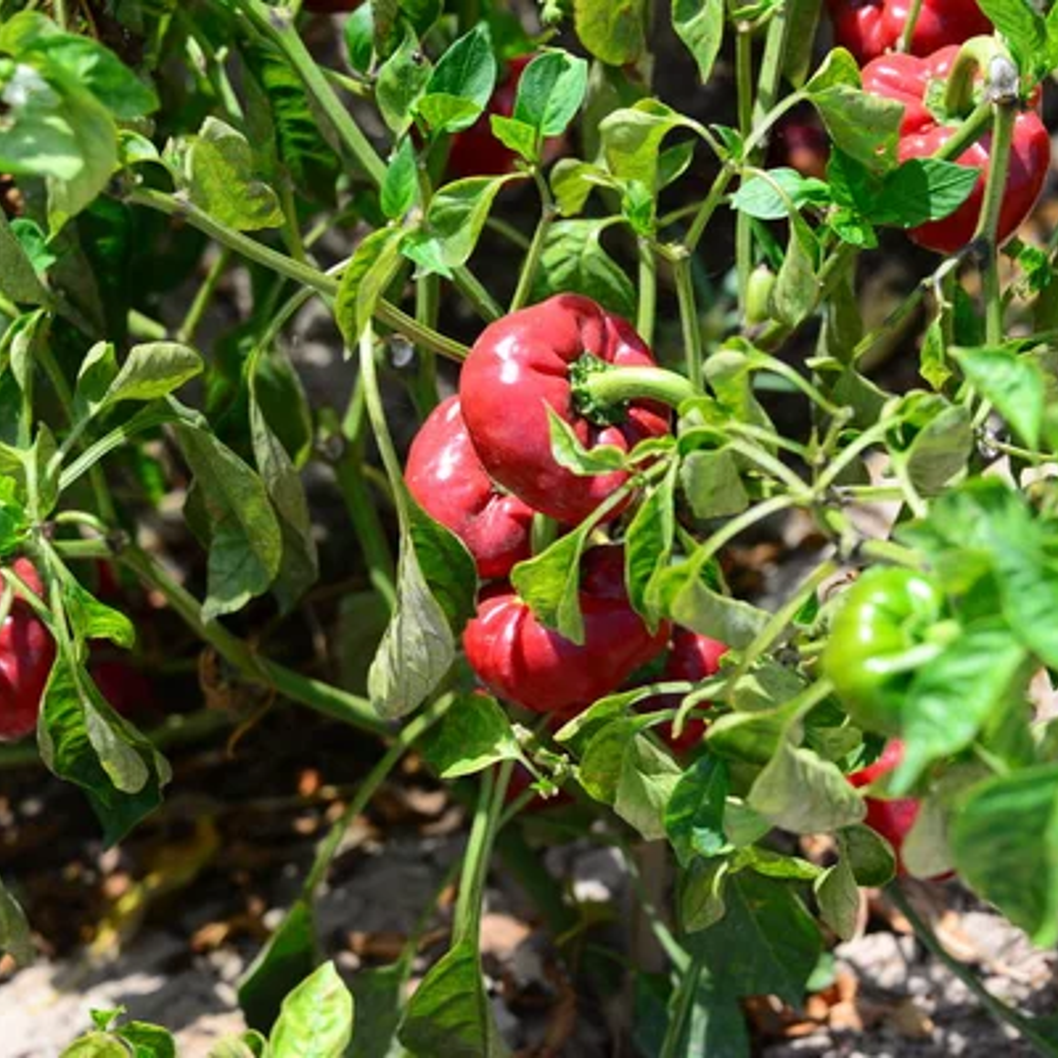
the pepper plant branch at [292, 268] real width: 6mm
the small green pepper at [882, 644] actual length: 46mm
the ripe red pepper at [543, 384] width, estimated: 77mm
closer: the small green pepper at [882, 644] or the ripe red pepper at [543, 384]: the small green pepper
the pepper plant branch at [292, 268] depth (from camera): 1034mm
Distance (the ripe red pepper at [543, 384], the small green pepper at [882, 644]): 229mm
